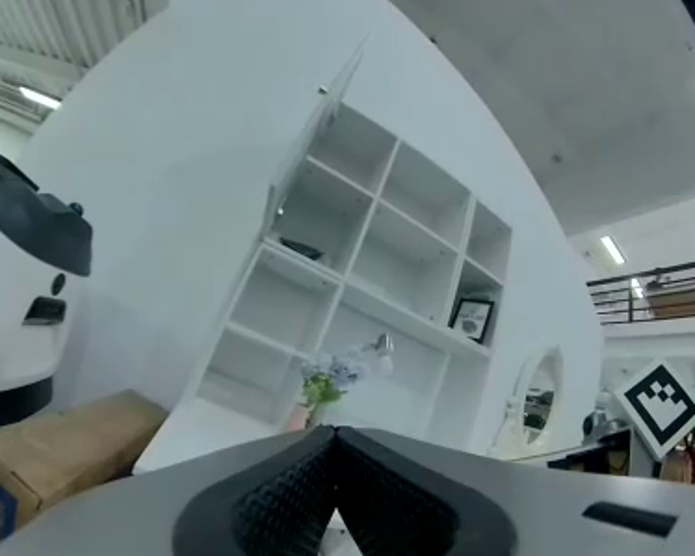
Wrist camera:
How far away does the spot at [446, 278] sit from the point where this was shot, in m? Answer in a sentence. The spot at [446, 278] is at a depth of 0.940 metres.
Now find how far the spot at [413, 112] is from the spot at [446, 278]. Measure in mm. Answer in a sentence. The distance from the spot at [446, 278] to the spot at [413, 112] is 850 millimetres.
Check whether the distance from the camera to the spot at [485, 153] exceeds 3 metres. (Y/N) N
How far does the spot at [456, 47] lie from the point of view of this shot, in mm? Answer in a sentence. In this image, the depth of the spot at [456, 47] is roughly 2884 millimetres.
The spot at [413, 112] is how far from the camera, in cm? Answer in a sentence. The range from the camera to the spot at [413, 112] is 124.0 centimetres.
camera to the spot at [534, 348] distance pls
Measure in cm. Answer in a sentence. The spot at [534, 348] is at a depth of 134.0 centimetres.
